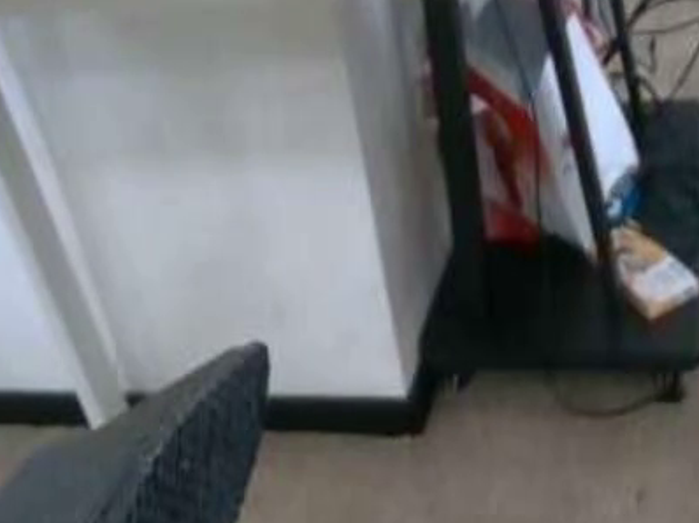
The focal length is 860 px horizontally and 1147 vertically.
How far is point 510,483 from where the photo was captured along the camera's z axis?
1115 millimetres

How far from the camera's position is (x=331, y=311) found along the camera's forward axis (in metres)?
1.199

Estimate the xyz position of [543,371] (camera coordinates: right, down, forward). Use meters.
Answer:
(0.276, 0.118, 1.185)

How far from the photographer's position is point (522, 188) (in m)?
1.283

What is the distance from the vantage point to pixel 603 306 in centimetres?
121.7

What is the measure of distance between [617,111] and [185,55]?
0.619 metres

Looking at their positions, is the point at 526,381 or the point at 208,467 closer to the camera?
the point at 208,467

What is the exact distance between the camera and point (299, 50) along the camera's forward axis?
1.058 m

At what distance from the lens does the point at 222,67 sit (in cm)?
110.2

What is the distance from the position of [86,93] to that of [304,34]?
307mm

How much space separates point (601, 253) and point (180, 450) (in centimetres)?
111.8

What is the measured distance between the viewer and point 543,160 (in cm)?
118.8

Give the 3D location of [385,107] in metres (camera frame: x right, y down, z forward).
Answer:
(0.052, -0.149, 1.146)

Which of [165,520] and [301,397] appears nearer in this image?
[165,520]

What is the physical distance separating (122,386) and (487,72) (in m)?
0.654

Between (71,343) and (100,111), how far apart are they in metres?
0.238

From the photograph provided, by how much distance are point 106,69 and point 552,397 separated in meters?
0.672

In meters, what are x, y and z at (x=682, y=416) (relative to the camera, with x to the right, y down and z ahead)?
(0.461, 0.163, 1.118)

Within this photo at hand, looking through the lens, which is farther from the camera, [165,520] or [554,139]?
[554,139]

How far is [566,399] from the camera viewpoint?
120.7cm

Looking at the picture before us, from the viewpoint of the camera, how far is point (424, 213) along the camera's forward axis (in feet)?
4.218
